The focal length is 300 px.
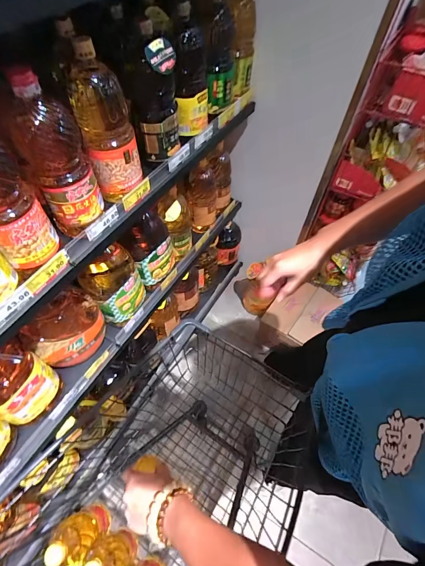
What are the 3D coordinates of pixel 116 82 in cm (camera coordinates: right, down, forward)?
(-17.5, -36.1, 55.7)

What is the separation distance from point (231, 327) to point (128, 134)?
42.66 inches

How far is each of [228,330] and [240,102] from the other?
96.0 cm

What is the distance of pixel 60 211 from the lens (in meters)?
0.57

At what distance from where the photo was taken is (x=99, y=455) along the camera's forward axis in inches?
39.79

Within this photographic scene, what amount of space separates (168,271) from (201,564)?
810 millimetres

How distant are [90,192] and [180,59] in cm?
39.6

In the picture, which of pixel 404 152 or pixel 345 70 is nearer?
pixel 404 152

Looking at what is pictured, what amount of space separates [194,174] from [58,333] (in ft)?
2.18

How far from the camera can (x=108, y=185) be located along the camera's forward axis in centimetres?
66.4

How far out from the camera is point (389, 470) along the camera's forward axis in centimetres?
23.1

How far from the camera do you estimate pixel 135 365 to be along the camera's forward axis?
1101 millimetres

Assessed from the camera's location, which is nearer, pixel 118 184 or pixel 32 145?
pixel 32 145

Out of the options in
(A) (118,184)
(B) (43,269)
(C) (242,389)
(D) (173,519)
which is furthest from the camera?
(C) (242,389)

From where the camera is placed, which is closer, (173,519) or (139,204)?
(173,519)

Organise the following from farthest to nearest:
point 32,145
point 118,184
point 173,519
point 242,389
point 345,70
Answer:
point 345,70 > point 242,389 > point 118,184 > point 32,145 > point 173,519

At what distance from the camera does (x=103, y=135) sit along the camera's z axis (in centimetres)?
58.5

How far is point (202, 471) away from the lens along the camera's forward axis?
0.83 m

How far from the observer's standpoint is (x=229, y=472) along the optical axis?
0.84 meters

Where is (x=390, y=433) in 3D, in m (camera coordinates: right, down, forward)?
(0.147, 0.126, 0.251)

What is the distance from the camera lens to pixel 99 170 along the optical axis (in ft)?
2.07

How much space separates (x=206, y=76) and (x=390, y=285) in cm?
75.0

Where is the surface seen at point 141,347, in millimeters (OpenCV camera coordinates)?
(-262, 240, 1090)
